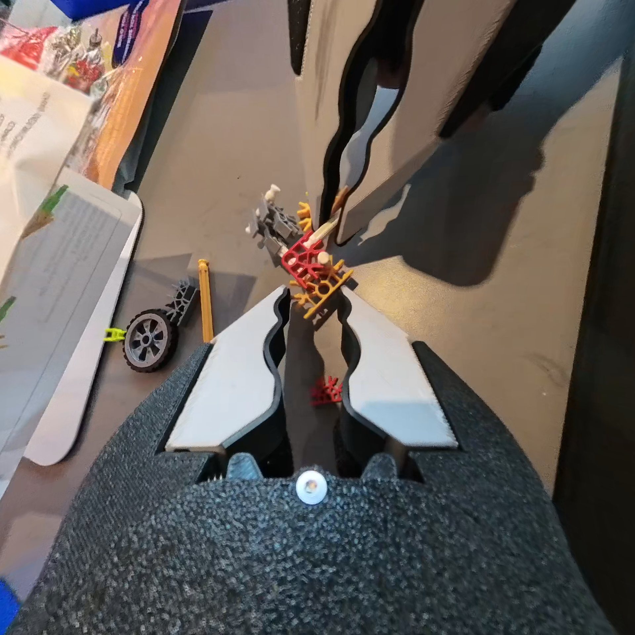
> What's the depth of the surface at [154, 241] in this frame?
21.4 centimeters
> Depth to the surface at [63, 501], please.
19.4 centimeters
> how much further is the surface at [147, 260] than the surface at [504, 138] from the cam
6.4 centimeters
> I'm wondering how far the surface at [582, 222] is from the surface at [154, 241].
27.4 centimeters
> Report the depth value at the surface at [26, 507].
20.3 centimeters
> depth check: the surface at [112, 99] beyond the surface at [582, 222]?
yes
